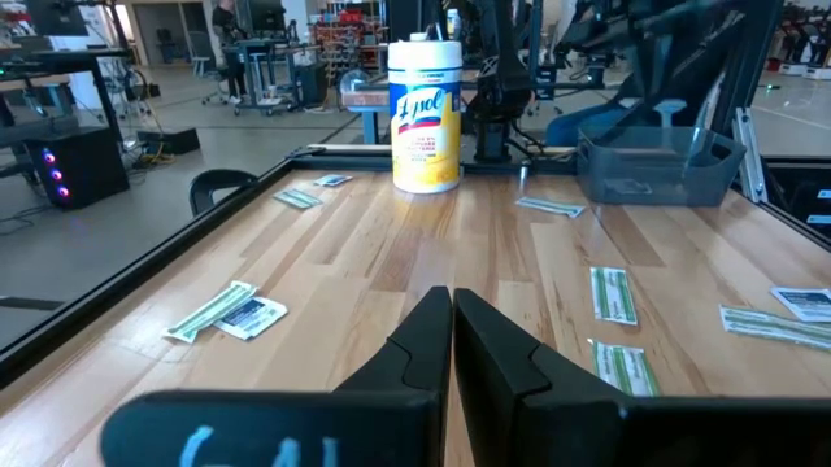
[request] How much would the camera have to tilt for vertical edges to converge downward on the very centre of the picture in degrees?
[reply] 64
